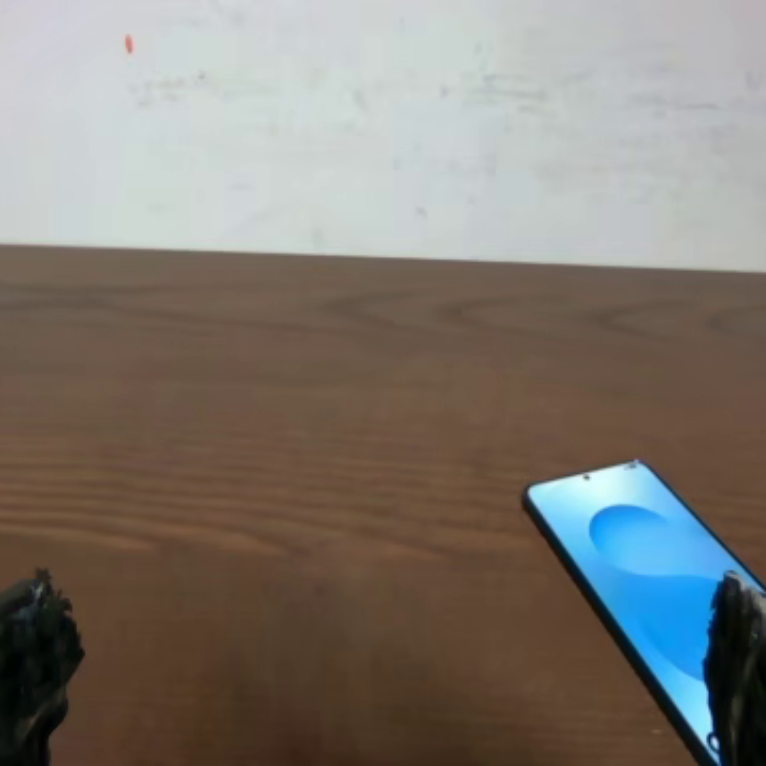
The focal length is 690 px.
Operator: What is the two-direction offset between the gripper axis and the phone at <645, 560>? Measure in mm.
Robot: It's 114 mm to the right and 141 mm down in the gripper's frame.
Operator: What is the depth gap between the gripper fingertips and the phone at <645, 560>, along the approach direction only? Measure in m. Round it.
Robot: 0.18 m more.
